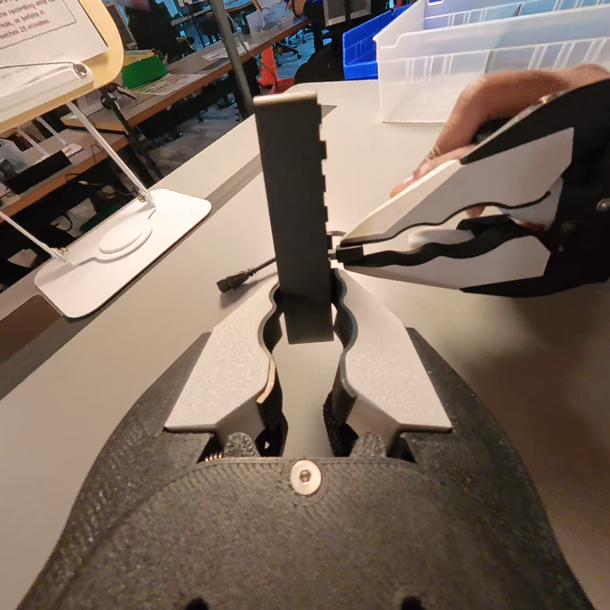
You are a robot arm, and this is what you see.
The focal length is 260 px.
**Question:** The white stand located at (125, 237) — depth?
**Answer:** About 35.2 centimetres

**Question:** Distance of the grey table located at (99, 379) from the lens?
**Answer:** About 23.6 centimetres

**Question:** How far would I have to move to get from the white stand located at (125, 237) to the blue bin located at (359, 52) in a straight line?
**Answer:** About 70.0 centimetres

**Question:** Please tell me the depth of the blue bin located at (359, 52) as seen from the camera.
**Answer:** About 62.3 centimetres

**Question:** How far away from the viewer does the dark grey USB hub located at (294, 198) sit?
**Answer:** About 10.2 centimetres

